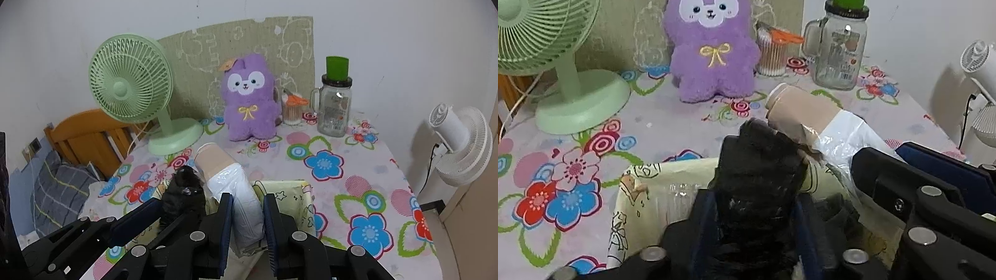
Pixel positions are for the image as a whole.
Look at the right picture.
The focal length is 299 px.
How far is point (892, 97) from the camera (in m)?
0.474
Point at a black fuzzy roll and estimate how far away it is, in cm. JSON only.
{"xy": [755, 219], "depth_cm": 10.8}
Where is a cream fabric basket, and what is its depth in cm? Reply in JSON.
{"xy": [632, 210], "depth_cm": 18.5}
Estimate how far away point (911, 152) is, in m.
0.124
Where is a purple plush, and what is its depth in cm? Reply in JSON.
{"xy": [710, 35], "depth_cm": 41.4}
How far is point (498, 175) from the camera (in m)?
0.298
